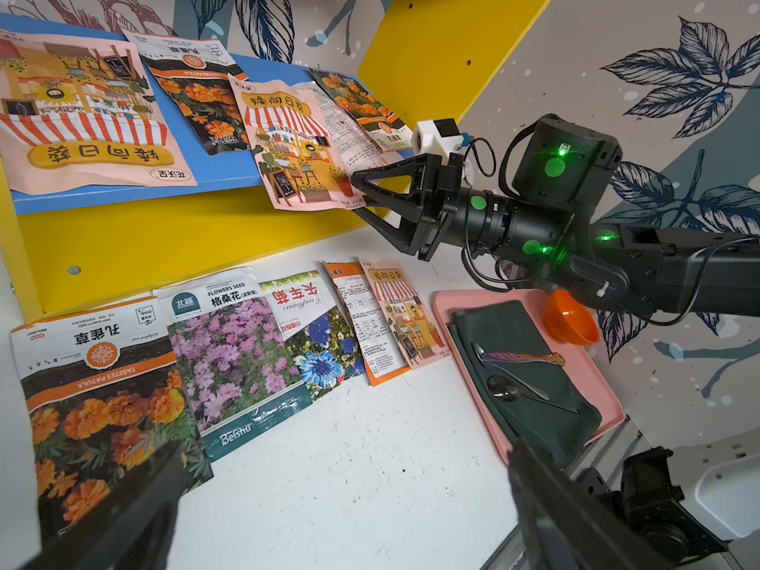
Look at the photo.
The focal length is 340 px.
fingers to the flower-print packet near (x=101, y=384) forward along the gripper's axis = 0.151 metres
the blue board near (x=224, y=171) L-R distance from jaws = 0.109 metres to the left
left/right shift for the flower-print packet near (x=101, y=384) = 0.209 metres to the left
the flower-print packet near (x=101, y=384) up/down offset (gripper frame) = 0.128 metres down
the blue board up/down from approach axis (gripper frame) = 0.021 metres up
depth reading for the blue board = 0.301 metres
